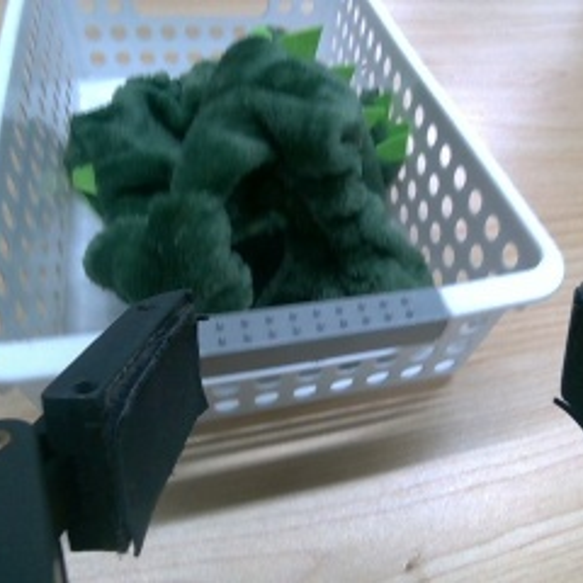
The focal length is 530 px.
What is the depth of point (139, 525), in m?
0.071
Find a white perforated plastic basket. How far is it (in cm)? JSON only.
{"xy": [300, 353], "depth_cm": 14.3}
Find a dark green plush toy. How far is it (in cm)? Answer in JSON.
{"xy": [236, 159], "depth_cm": 15.9}
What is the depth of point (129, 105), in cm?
24.2
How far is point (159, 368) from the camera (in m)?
0.080
